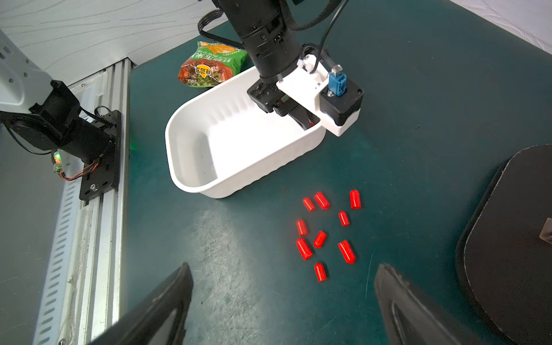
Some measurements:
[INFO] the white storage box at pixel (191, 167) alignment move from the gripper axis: 15.2 cm to the left, 5.5 cm down
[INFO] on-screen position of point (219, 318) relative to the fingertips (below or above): Below
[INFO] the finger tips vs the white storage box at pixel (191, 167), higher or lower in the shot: Lower
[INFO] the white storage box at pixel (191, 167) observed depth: 32.4 cm
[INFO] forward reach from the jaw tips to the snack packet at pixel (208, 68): 37.2 cm
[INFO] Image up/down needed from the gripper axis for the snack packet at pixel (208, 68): Up
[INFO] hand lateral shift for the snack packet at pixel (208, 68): 14.9 cm to the left
